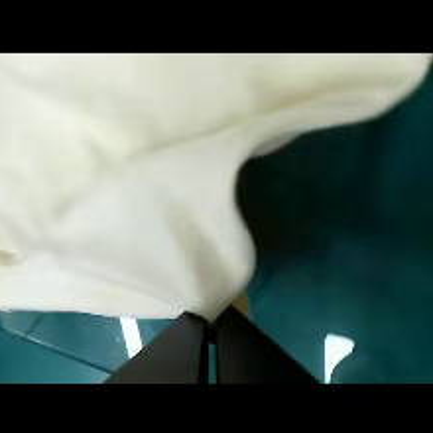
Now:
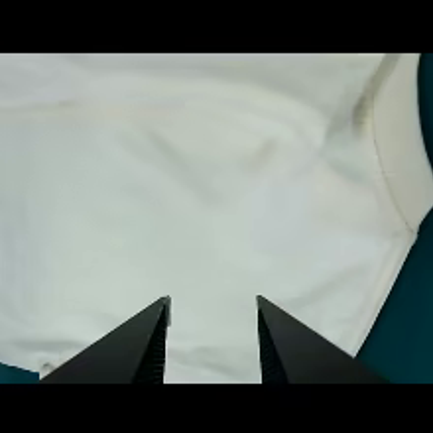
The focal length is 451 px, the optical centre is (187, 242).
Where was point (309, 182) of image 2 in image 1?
out of view
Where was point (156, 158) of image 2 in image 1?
out of view
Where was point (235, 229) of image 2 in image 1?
out of view
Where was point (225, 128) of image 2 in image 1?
out of view
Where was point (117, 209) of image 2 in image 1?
out of view
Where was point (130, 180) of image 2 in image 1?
out of view
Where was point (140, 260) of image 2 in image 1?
out of view
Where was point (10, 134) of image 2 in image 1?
out of view
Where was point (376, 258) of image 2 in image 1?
out of view
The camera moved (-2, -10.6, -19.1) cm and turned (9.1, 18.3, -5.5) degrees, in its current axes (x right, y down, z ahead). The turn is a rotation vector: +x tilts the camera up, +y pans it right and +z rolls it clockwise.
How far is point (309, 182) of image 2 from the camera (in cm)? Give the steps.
In image 1: out of view, so can't triangulate
Estimated depth ≈ 26.3 cm
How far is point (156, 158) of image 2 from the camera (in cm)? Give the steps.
In image 1: out of view, so can't triangulate
Estimated depth ≈ 28.7 cm
